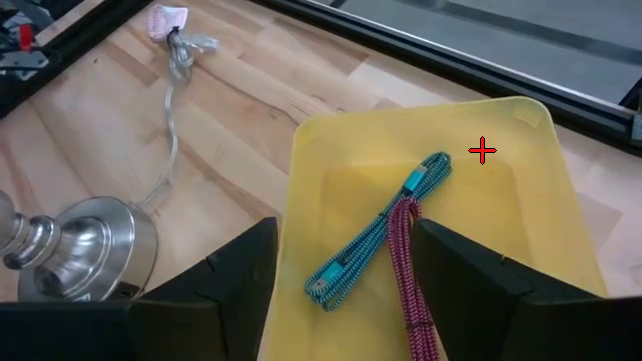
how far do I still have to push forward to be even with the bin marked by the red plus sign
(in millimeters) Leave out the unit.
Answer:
181
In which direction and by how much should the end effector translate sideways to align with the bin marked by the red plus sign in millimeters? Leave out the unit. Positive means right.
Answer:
133
